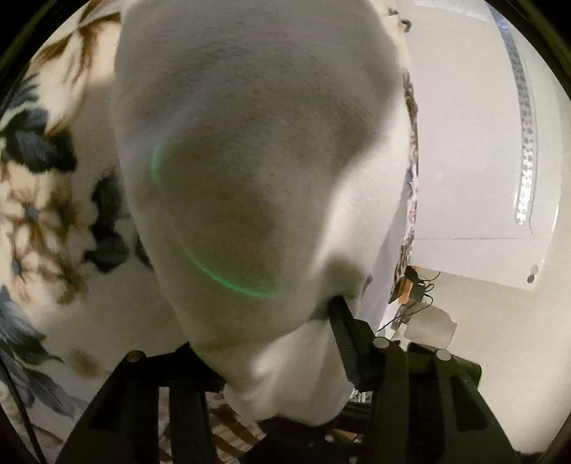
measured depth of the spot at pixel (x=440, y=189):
492 millimetres
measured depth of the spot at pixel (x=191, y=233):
68 millimetres
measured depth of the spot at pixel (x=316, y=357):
111 millimetres
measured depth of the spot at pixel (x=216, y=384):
71 millimetres
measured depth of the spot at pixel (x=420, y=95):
407 millimetres
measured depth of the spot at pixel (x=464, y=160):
409 millimetres
